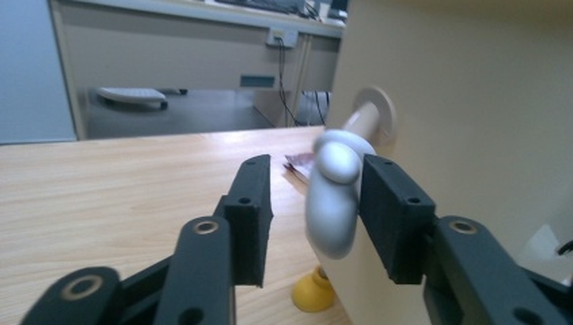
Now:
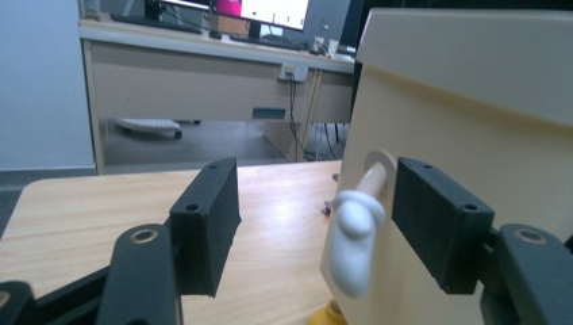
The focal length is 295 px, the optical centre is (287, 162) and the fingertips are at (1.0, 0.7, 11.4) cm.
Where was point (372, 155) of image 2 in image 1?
[362, 93]
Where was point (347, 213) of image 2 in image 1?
[330, 155]
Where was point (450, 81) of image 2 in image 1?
out of view
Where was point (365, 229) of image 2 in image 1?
[350, 173]
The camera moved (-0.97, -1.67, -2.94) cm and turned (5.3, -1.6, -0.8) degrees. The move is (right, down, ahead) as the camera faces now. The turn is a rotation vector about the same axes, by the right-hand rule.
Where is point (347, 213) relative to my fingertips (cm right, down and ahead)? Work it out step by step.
Match in image 1: (330, 155)
Lens distortion: small
With the camera's turn undone = (330, 155) rotated by (-5.3, 1.6, 0.8) degrees = (338, 183)
Disparity in y = 183 - 213 = -30 px
Pixels from centre = 183 - 162 = 21 px
Depth = (focal length × move down - pixels from centre × move ahead) / disparity = (295 × (-1.67) - 21 × (-2.94)) / (-30) = (-492.65 - (-61.74)) / (-30) = -430.91 / (-30) = 14.4 cm
Right of the camera = (x - centre x) × depth / focal length = (347 - 287) × 14.4 / 295 = 2.9 cm
Down from the camera = (y - centre y) × depth / focal length = (213 - 162) × 14.4 / 295 = 2.5 cm
Offset = (right, down, depth) - fingertips = (2.9, 2.5, 14.4) - (1.0, 0.7, 11.4) = (1.9, 1.8, 3.0) cm
Is that point where the fingertips would close? no
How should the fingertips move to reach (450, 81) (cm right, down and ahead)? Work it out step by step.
Match in image 1: out of view, so can't triangulate
Depth ≈ 14.1 cm
Right of the camera = (x - centre x) × depth / focal length = (450 - 287) × 14.1 / 295 = 7.8 cm
Down from the camera = (y - centre y) × depth / focal length = (81 - 162) × 14.1 / 295 = -3.9 cm
Offset = (right, down, depth) - fingertips = (7.8, -3.9, 14.1) - (1.0, 0.7, 11.4) = (6.8, -4.6, 2.7) cm
Is that point where the fingertips would close? no
